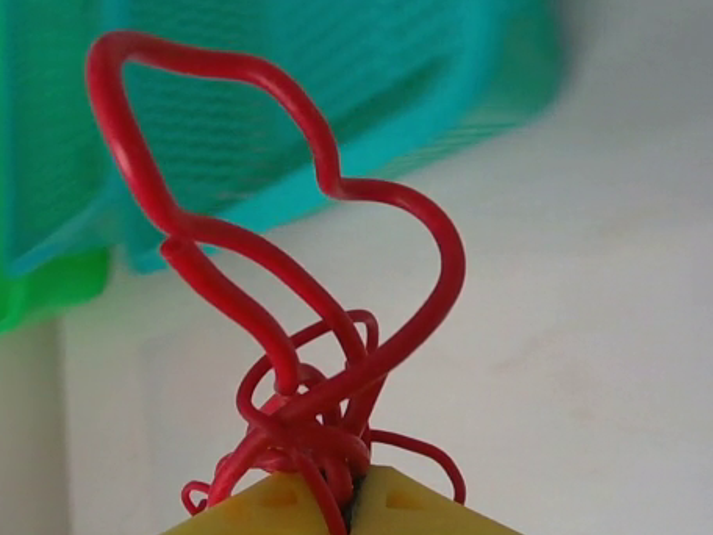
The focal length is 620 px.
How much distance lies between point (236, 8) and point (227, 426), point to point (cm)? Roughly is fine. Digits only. 30
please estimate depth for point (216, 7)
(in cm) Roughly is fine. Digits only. 41
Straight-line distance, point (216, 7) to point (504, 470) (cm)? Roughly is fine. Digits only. 33
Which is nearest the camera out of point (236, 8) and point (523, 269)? point (523, 269)
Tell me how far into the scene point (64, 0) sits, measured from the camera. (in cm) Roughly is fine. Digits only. 61
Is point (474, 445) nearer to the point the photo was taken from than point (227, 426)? yes
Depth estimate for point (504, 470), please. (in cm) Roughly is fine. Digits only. 28
